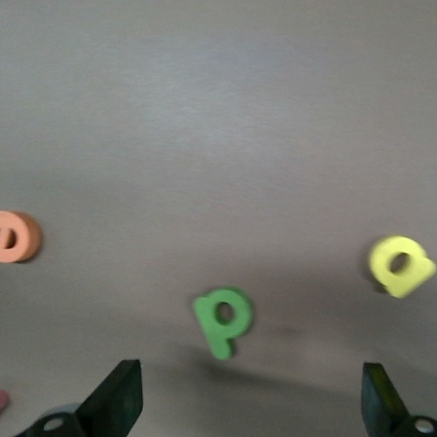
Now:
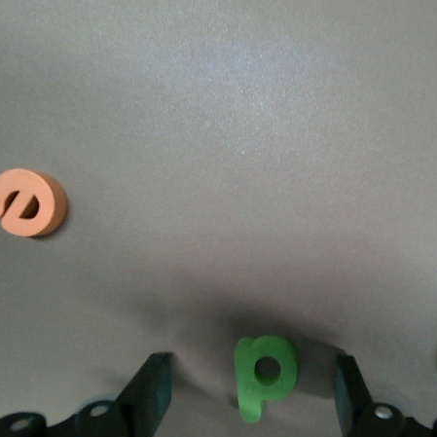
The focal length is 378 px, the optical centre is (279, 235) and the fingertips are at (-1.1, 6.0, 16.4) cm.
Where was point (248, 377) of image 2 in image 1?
[210, 322]
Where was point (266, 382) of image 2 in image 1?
[225, 323]
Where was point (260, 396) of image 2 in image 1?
[224, 335]
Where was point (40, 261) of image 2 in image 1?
[30, 279]
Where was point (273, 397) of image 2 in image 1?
[236, 334]
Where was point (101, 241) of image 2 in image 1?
[75, 253]
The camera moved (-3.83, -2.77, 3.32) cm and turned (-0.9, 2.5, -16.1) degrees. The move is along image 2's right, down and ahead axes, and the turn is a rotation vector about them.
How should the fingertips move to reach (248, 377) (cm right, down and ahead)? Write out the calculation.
In image 1: (210, 322)
Lens distortion: small
Without the rotation = (210, 322) rotated by (0.9, -2.5, 16.1) degrees = (172, 292)
Disparity in y = 292 - 377 = -85 px
Pixels from centre = 292 - 235 = 57 px
Depth = (focal length * move down - pixels from centre * move ahead) / disparity = (378 * (-2.77) - 57 * 3.32) / (-85) = (-1047.06 - 189.24) / (-85) = -1236.3 / (-85) = 14.5 cm
Right of the camera = (x - centre x) * depth / focal length = (248 - 279) * 14.5 / 378 = -1.2 cm
Down from the camera = (y - centre y) * depth / focal length = (377 - 235) * 14.5 / 378 = 5.4 cm
Offset = (right, down, depth) - fingertips = (-1.2, 5.4, 14.5) - (-1.1, 6.0, 16.4) = (-0.1, -0.6, -1.9) cm
Is that point where the fingertips would close? yes
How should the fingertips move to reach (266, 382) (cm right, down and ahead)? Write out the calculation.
In image 1: (225, 323)
Lens distortion: small
Without the rotation = (225, 323) rotated by (0.9, -2.5, 16.1) degrees = (187, 297)
Disparity in y = 297 - 382 = -85 px
Pixels from centre = 297 - 235 = 62 px
Depth = (focal length * move down - pixels from centre * move ahead) / disparity = (378 * (-2.77) - 62 * 3.32) / (-85) = (-1047.06 - 205.84) / (-85) = -1252.9 / (-85) = 14.7 cm
Right of the camera = (x - centre x) * depth / focal length = (266 - 279) * 14.7 / 378 = -0.5 cm
Down from the camera = (y - centre y) * depth / focal length = (382 - 235) * 14.7 / 378 = 5.7 cm
Offset = (right, down, depth) - fingertips = (-0.5, 5.7, 14.7) - (-1.1, 6.0, 16.4) = (0.6, -0.3, -1.7) cm
Is that point where the fingertips would close? yes
